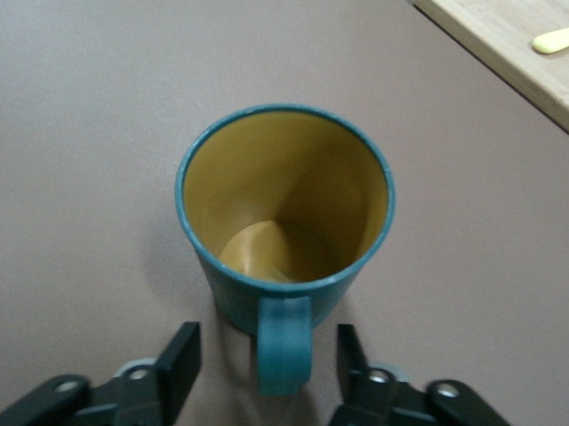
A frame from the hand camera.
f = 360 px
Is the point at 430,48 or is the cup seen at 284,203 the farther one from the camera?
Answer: point at 430,48
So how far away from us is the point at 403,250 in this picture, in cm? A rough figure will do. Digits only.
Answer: 23
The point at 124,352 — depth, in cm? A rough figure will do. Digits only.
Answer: 19
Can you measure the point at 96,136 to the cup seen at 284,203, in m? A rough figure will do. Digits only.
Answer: 0.15
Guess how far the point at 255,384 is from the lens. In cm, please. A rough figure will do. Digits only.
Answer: 19
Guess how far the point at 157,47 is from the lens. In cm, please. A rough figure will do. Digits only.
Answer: 32
